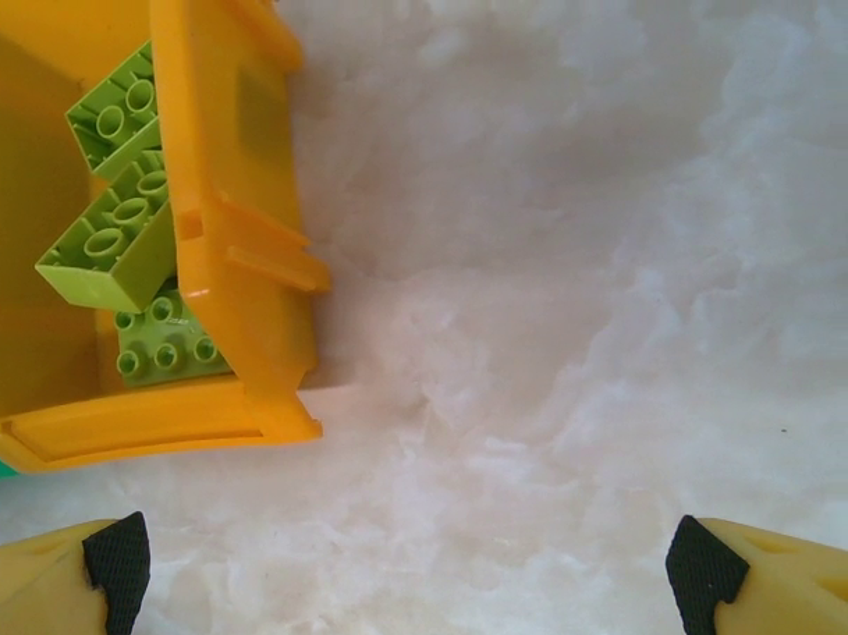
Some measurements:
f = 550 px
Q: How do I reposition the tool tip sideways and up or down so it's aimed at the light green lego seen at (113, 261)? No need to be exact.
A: 10cm left / 2cm up
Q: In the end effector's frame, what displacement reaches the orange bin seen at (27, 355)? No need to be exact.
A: 14cm left / 2cm down / 11cm forward
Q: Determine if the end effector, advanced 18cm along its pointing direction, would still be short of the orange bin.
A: No
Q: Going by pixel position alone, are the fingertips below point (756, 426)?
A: Yes
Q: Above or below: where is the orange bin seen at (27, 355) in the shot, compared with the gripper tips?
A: Above
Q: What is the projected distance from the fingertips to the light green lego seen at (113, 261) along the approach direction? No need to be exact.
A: 11cm
